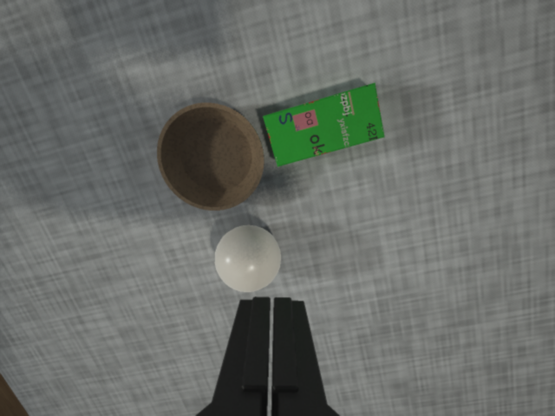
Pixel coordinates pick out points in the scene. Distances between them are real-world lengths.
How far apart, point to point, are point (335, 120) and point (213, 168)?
roughly 78 mm
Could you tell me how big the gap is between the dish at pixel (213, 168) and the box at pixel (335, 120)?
roughly 5 mm
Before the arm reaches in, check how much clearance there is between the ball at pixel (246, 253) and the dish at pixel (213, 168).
roughly 13 mm
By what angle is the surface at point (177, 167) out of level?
roughly 53 deg
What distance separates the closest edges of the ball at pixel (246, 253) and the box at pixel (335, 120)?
roughly 39 mm
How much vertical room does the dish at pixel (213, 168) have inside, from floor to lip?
roughly 14 mm
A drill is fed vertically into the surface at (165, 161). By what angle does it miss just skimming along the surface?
roughly 15 deg
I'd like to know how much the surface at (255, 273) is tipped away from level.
roughly 20 deg
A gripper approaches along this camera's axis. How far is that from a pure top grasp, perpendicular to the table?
roughly 18 deg
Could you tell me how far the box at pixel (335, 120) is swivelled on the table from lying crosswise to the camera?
roughly 16 deg
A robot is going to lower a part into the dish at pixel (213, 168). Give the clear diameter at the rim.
roughly 57 mm
